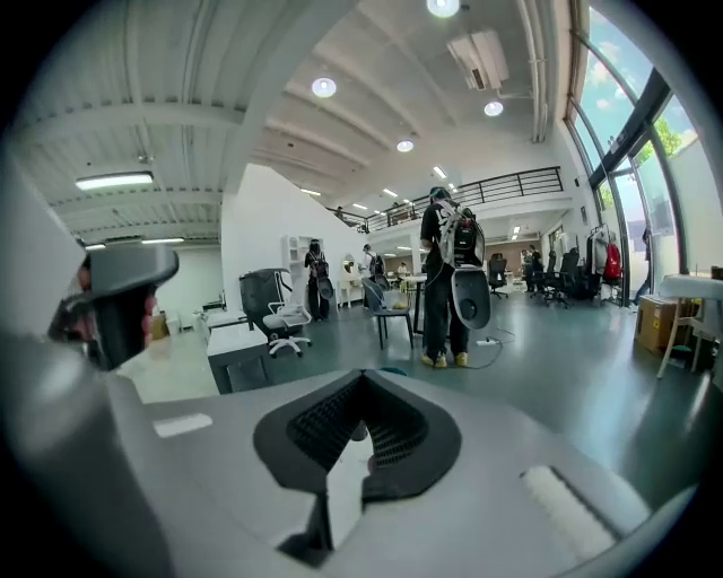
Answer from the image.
Query: Which is farther from the spot the photo was taken from, point x=234, y=266 or point x=298, y=250? Answer in a sentence.
Result: Point x=298, y=250 is farther.
Query: Ranking point x=465, y=260 and point x=259, y=301 by distance from the camera, which comes out farther? Tell me briefly.
Result: Point x=259, y=301.
Query: How far into the scene is point x=288, y=352, counting from the camera? Answer in a sentence.
Result: The camera is 1.78m from point x=288, y=352.
Query: How far do you reckon point x=298, y=250 is from point x=288, y=352? Answer in a sentence.
Result: It comes to 2.47m.
Query: For this image, determine the depth of point x=441, y=235. Tell me briefly.
Result: 1.22m or so.
Query: Based on this photo, what's the distance between point x=441, y=235 and point x=259, y=301? Tell me briefly.
Result: 2.28m
Query: Along the viewing direction, how far away is point x=505, y=183? Answer in a sentence.
Result: I'd say 3.66m.
